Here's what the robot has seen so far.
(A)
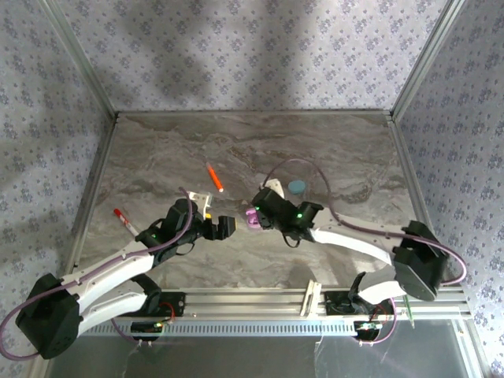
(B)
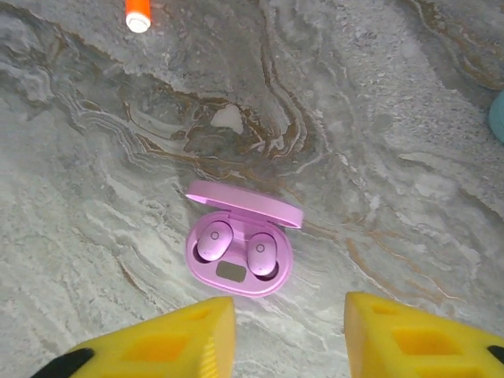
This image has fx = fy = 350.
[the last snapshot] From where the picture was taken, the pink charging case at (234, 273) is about 18.3 cm away.
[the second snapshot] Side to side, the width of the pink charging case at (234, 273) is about 5.6 cm.
